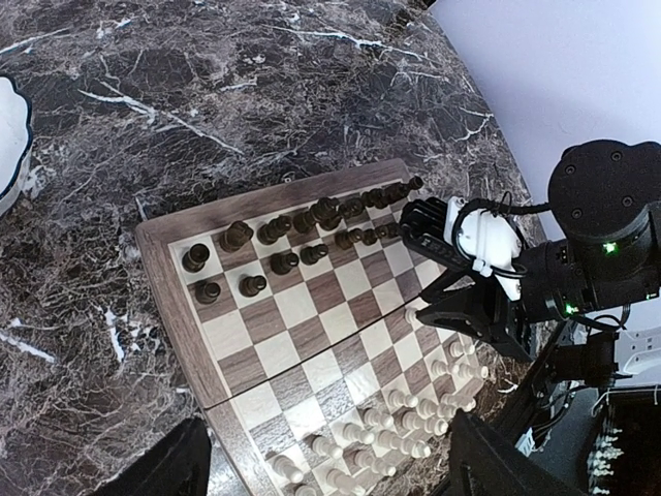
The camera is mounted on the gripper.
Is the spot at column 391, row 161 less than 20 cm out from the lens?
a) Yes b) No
b) No
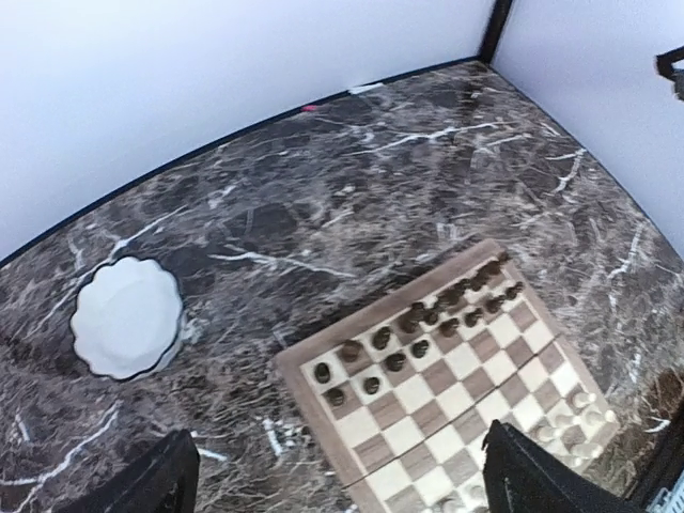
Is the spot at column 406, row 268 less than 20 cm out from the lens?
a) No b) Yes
a) No
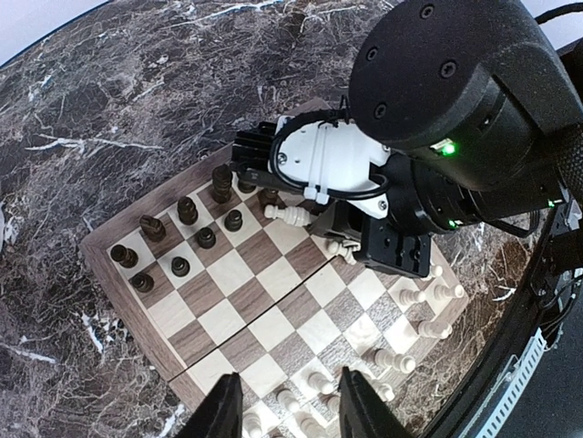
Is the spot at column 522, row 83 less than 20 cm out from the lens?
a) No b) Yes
b) Yes
